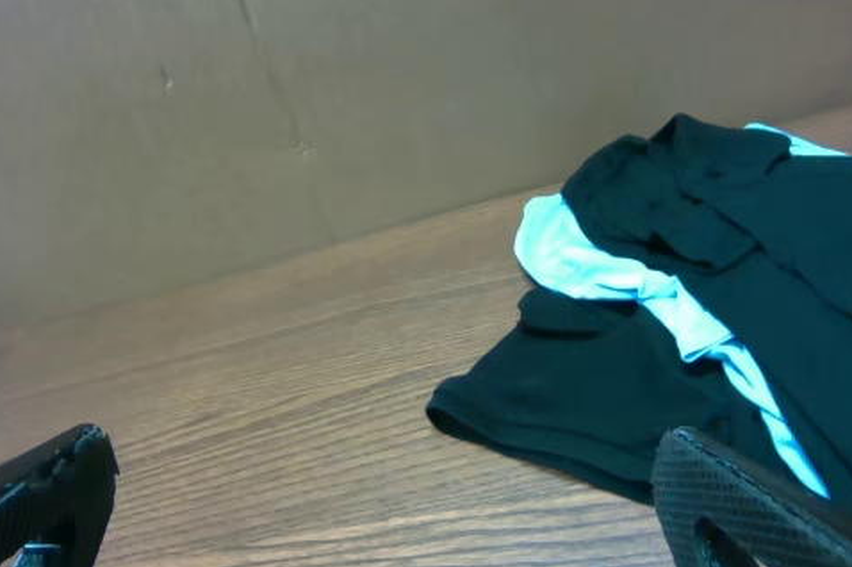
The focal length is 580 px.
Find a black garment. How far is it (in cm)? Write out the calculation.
Pixel: (573, 398)
Opposite edges: (491, 350), (773, 450)
Size in the image = sqrt((773 - 491)^2 + (450 - 350)^2) = 299 px
Real size ≈ 16.9 cm
Depth = focal length * real size / size in the image = 580 * 16.9 / 299 = 32.8 cm
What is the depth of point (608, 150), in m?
0.539
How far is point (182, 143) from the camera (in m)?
0.595
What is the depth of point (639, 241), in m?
0.415
